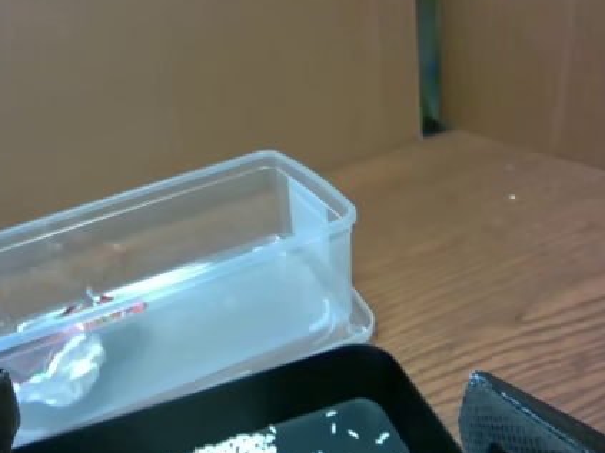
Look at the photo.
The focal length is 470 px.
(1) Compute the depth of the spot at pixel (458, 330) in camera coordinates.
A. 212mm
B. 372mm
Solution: B
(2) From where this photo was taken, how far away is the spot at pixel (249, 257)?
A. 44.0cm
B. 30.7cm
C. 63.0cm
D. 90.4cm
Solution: B
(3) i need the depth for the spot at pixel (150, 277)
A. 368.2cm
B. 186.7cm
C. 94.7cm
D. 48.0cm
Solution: D
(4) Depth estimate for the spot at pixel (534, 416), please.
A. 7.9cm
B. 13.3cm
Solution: A
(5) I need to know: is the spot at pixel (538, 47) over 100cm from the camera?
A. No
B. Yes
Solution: A
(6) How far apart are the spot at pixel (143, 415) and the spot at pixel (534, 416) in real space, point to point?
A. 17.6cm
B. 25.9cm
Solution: B
